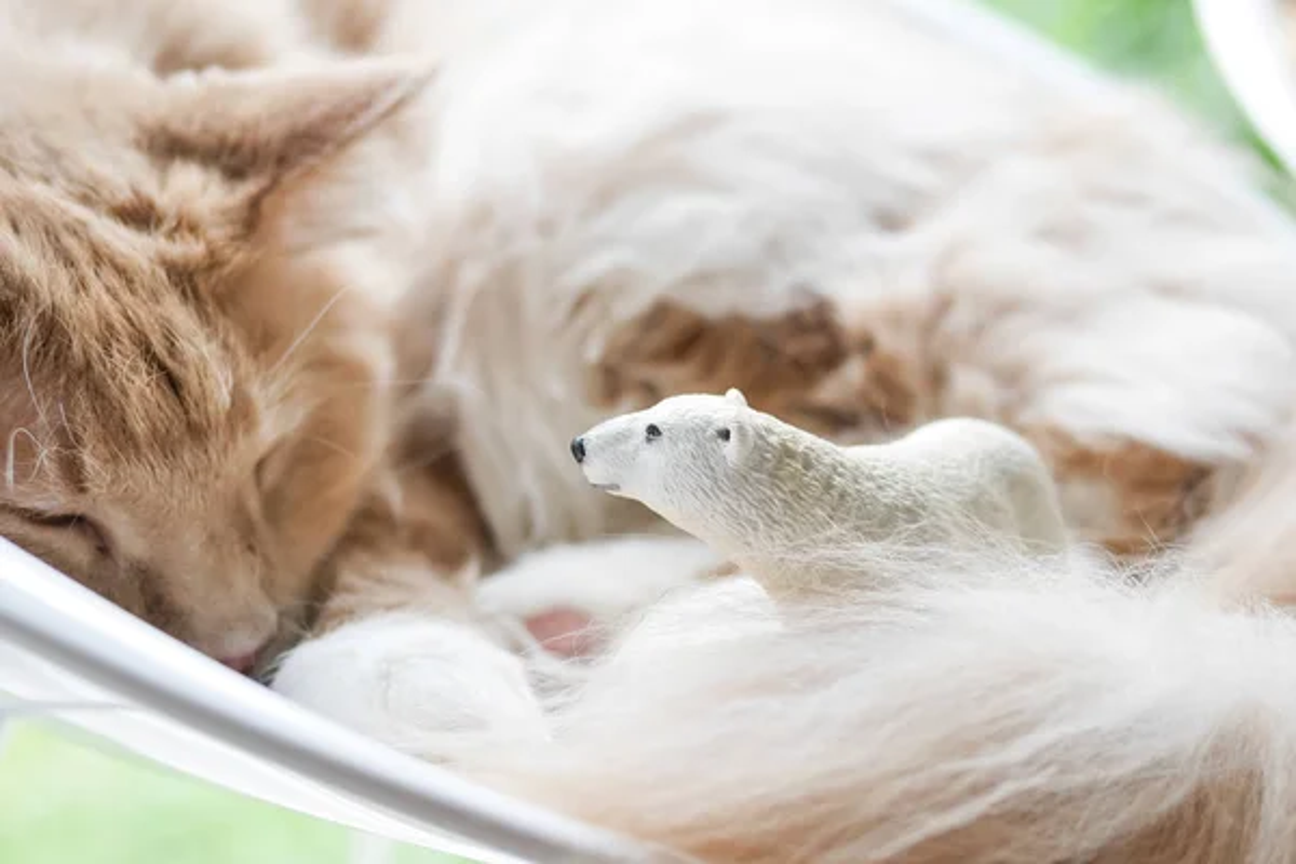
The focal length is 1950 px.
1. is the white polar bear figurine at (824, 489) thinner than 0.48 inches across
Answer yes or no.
No.
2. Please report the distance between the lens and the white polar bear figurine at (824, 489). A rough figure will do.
12 inches.
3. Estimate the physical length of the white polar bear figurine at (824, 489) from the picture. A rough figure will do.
3 inches.
